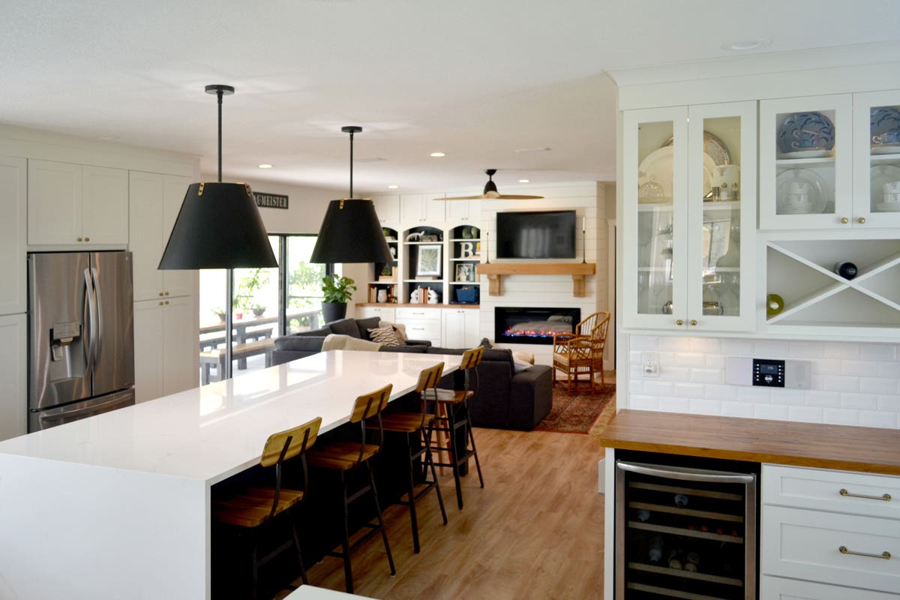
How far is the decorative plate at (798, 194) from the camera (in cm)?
310.9
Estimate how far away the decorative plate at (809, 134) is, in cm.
307.6
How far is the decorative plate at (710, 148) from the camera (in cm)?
320.5
